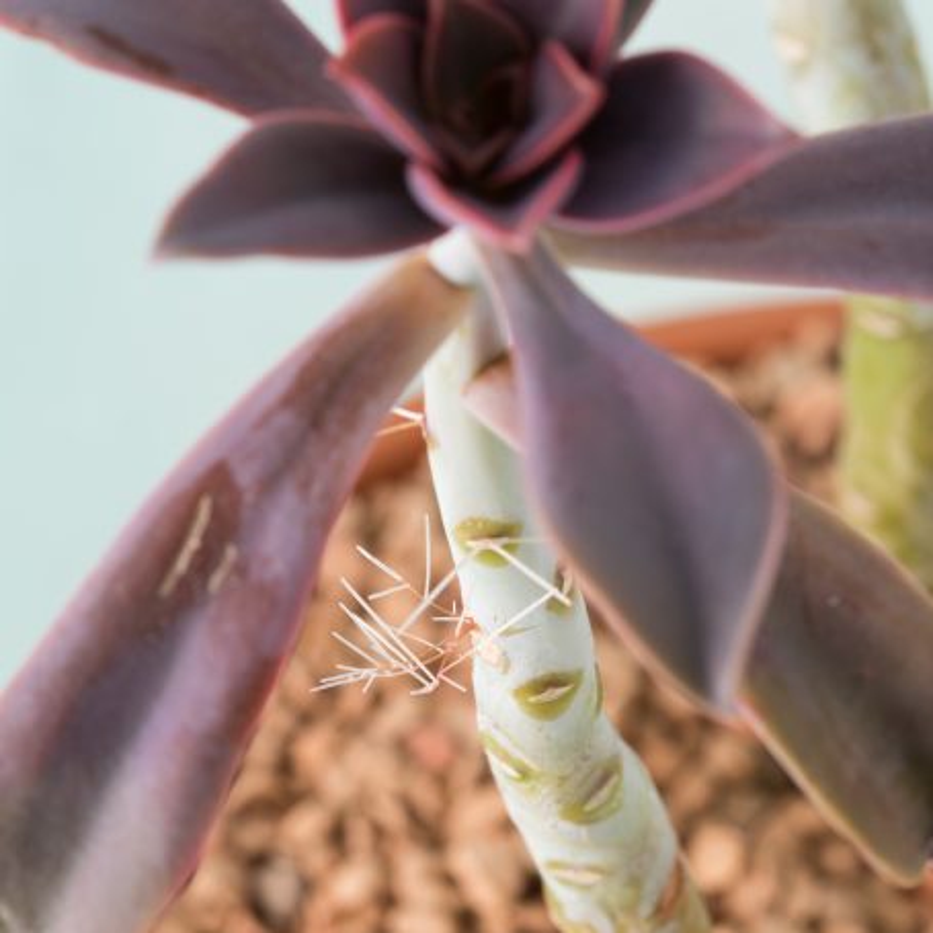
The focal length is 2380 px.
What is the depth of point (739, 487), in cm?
32.0
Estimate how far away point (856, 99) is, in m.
0.481
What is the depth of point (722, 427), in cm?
32.6
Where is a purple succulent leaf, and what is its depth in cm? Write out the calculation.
Location: (642, 478)
Edges: (523, 257), (737, 687)
Size in pixels = sqrt((737 - 523)^2 + (687 - 257)^2) = 480 px
True size: about 6.5 cm
Distance from the camera = focal length * true size / size in pixels = 2380 * 6.5 / 480 = 32.2 cm
